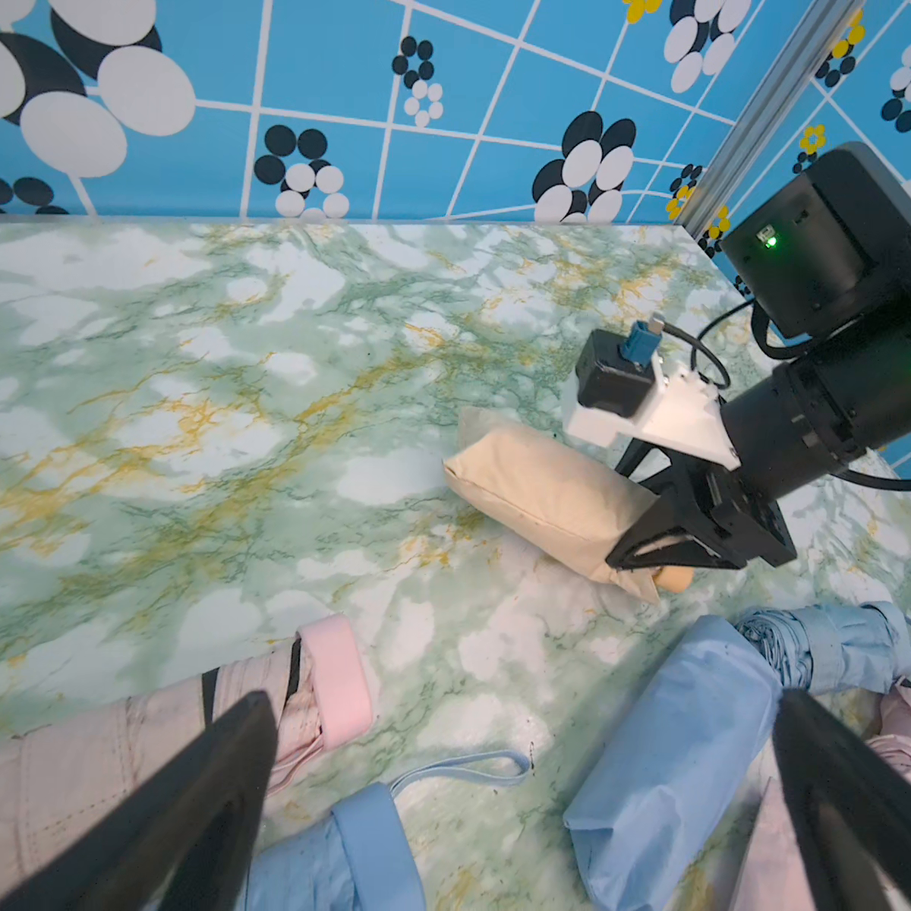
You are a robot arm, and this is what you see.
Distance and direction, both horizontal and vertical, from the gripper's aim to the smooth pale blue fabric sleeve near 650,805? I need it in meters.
0.065 m right / 0.176 m down
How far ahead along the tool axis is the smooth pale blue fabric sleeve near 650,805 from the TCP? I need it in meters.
0.081 m
